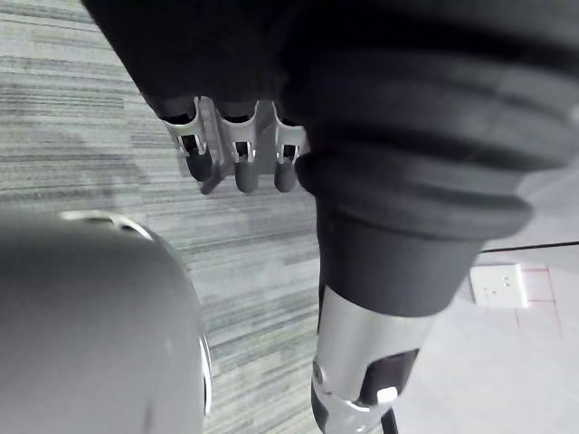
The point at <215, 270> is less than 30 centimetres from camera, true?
No
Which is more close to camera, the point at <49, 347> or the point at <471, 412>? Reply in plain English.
The point at <49, 347> is closer to the camera.
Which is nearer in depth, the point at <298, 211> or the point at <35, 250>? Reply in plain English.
The point at <35, 250>.
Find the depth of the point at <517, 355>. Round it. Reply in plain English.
Looks like 53 centimetres.
